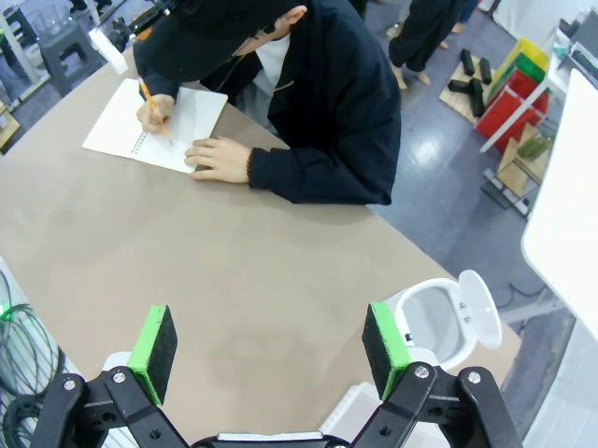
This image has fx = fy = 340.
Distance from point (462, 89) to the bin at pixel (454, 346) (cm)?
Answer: Around 210.9 centimetres.
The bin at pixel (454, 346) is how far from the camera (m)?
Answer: Estimated at 0.495 metres.
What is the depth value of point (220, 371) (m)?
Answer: Depth: 0.522 metres.
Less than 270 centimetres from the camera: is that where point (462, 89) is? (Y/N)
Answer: Y
